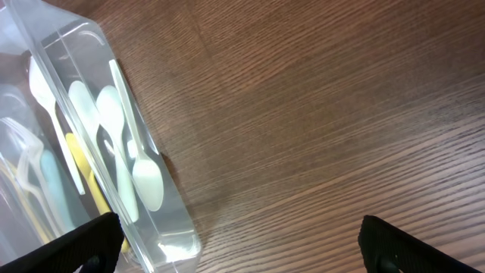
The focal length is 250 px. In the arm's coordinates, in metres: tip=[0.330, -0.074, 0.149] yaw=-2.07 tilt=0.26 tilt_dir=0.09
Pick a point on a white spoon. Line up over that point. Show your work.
White spoon: at (110, 108)
Where the gripper would land: (264, 137)
Offset right in the picture ≈ -0.171 m
Offset up in the picture ≈ 0.026 m
Picture right, in the arm's axes = (cos(yaw), sin(yaw)) = (cos(-2.07), sin(-2.07)) = (-0.479, -0.878)
Picture up, in the arm's axes = (-sin(yaw), cos(yaw)) = (0.878, -0.479)
Move = offset right * picture right + offset up * picture up = -0.171 * (-0.479, -0.878) + 0.026 * (0.878, -0.479) = (0.105, 0.138) m
Goal = tip + move = (0.330, -0.074) + (0.105, 0.138) = (0.435, 0.064) m
Length of the move = sqrt(0.105^2 + 0.138^2) = 0.173 m
Already lined up (within 0.02 m)? 0.173 >= 0.02, so no
